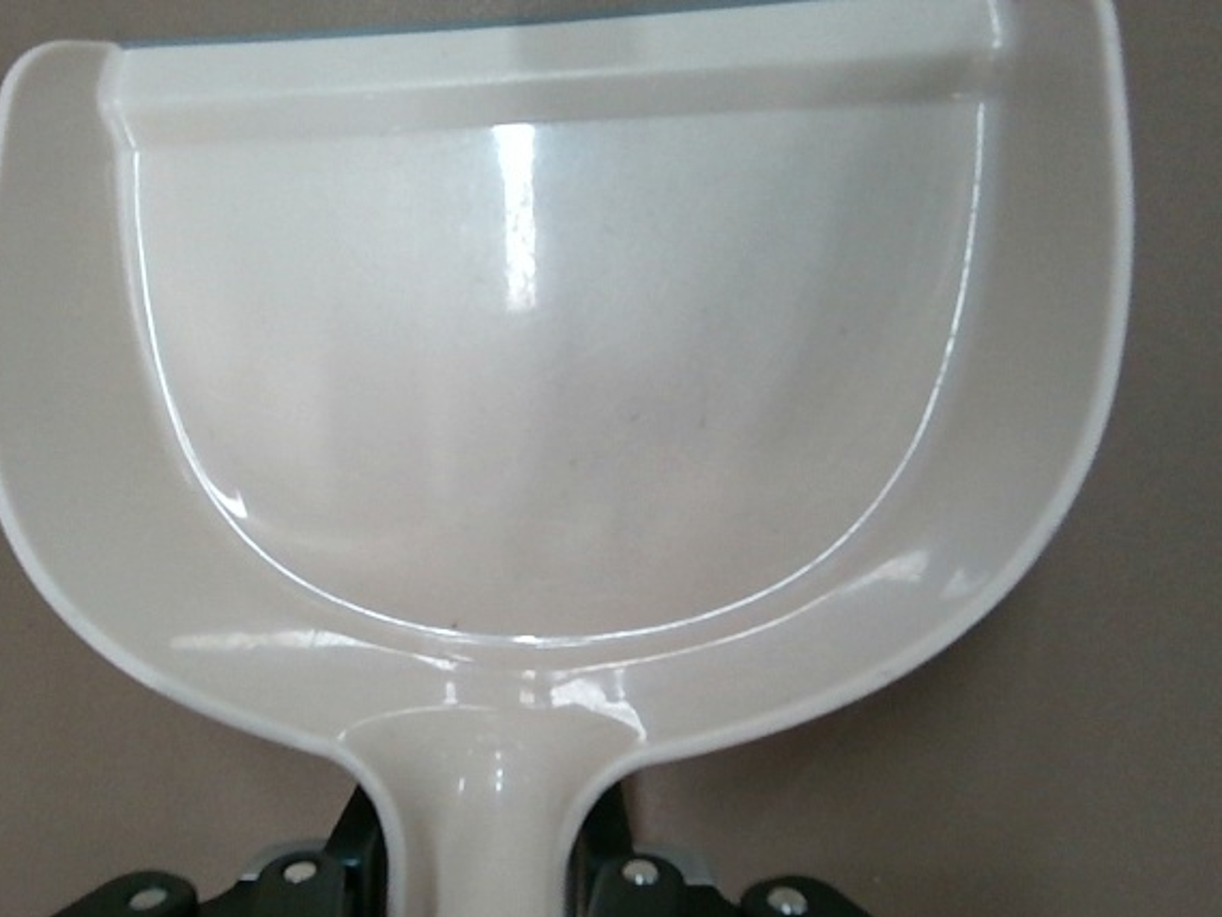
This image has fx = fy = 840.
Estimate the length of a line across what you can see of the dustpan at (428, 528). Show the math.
Physical size ≈ 19.9 cm
Opposite edges: (18, 552), (1075, 492)
Size in pixels = √((1075 − 18)² + (552 − 492)²) = 1059 px
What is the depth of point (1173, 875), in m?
0.179
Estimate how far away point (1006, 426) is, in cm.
17.4
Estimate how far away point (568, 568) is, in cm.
19.8
